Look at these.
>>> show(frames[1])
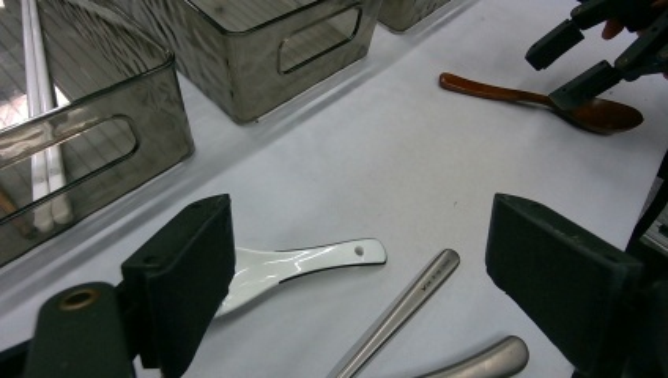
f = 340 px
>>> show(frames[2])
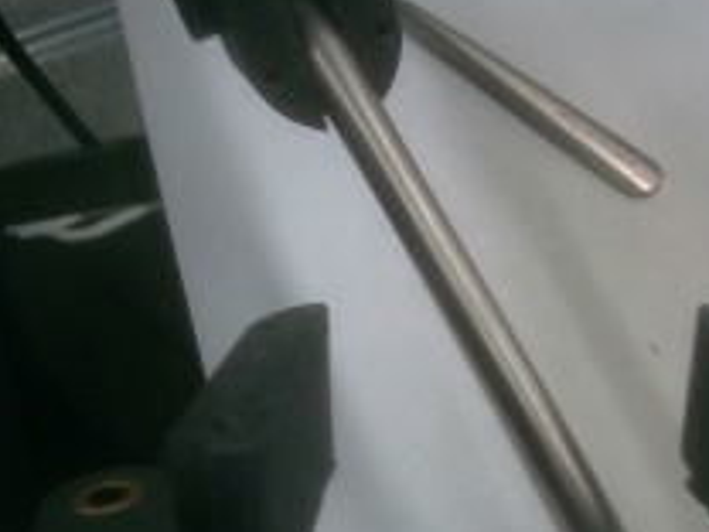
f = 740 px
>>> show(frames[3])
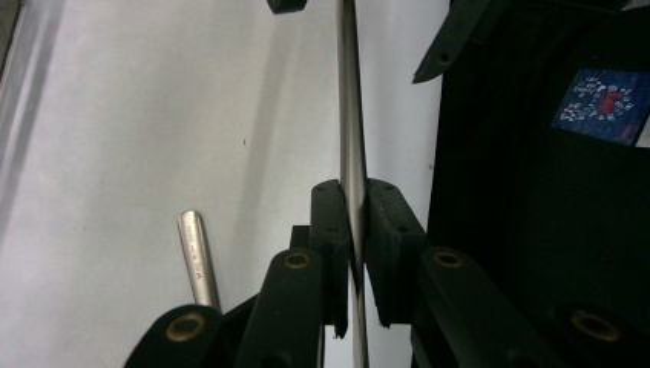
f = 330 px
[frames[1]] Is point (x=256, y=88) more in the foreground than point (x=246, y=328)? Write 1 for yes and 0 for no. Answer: 0
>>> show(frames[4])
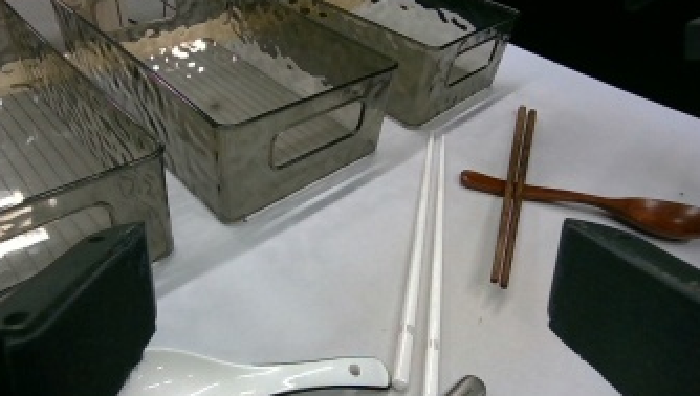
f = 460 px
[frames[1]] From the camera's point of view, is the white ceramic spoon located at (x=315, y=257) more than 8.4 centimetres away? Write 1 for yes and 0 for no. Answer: 1
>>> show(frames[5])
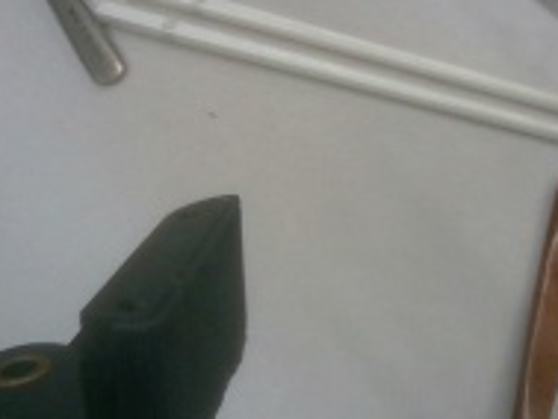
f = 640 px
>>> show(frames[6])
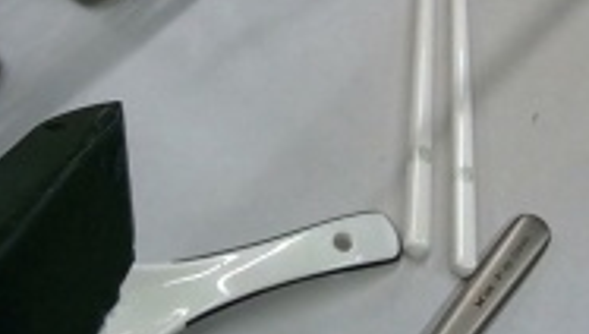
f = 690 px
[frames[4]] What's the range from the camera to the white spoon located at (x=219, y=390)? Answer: Around 20.2 centimetres.
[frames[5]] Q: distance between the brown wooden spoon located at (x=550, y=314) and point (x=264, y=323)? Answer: The distance is about 8.6 centimetres.
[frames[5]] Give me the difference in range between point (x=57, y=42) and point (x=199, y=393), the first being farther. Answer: That's about 17.7 centimetres.
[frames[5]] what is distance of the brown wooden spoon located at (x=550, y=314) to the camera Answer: The brown wooden spoon located at (x=550, y=314) sits about 17.9 centimetres away.
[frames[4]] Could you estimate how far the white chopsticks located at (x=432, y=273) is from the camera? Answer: Estimated at 28.9 centimetres.
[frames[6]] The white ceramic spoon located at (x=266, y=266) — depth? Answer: Looks like 20.2 centimetres.
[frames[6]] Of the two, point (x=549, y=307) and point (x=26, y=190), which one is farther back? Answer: Farther: point (x=549, y=307)
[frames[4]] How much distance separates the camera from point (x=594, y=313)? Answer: Point (x=594, y=313) sits about 8.1 centimetres away.
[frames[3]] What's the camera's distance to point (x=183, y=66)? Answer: 20.0 centimetres or so.
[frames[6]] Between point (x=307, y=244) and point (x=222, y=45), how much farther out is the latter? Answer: I'd say 4.2 centimetres.
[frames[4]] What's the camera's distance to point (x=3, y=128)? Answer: Somewhere near 33.0 centimetres.
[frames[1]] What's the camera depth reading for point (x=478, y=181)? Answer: It's roughly 26.1 centimetres from the lens.
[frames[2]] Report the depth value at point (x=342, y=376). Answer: Maybe 19.5 centimetres.
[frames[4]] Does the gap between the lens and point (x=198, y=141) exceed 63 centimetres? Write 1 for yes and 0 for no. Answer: 0
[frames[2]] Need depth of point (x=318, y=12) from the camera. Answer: That's 12.2 centimetres.
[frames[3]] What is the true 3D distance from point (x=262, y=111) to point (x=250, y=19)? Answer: About 6.0 centimetres.
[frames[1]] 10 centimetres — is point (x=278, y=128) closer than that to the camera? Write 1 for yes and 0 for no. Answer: 0
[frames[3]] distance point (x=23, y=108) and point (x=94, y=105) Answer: Just about 4.1 centimetres.
